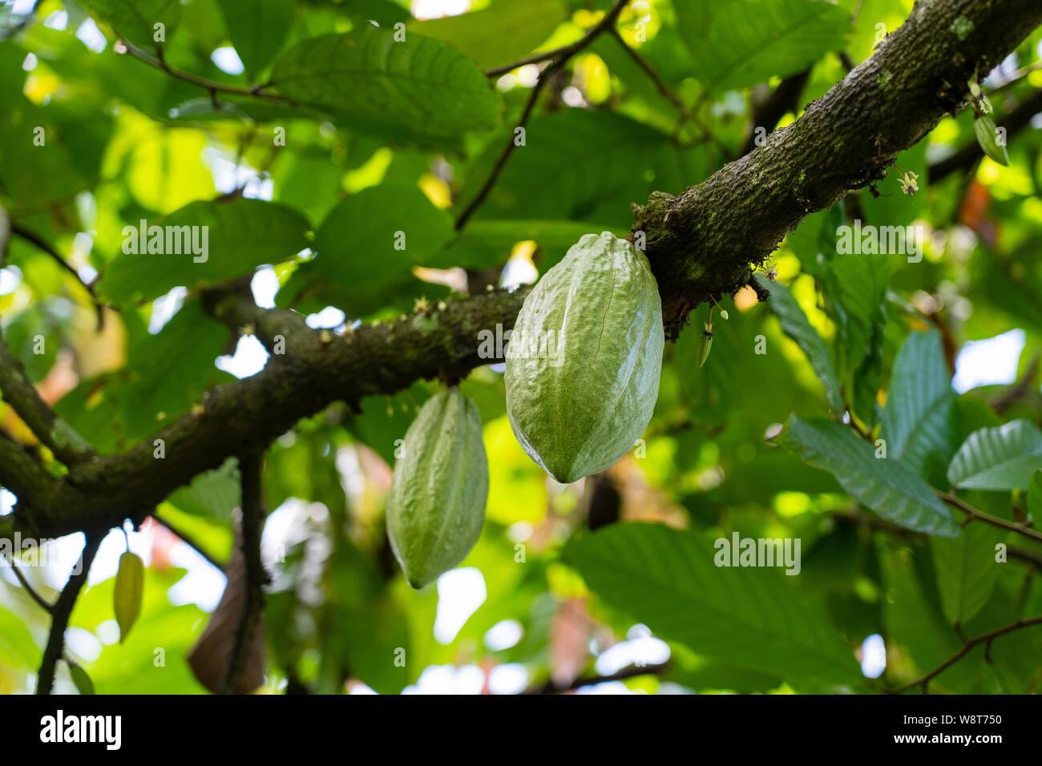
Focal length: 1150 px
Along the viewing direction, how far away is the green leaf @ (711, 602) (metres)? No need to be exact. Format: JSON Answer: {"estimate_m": 0.95}
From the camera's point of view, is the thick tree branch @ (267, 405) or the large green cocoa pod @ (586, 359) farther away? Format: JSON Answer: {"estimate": "thick tree branch"}
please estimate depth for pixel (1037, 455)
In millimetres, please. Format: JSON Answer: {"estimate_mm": 876}
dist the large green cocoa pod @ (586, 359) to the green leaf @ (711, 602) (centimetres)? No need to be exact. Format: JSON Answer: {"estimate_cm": 38}
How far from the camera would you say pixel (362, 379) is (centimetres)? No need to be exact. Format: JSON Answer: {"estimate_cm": 87}
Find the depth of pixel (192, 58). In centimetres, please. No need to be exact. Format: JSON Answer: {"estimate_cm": 117}
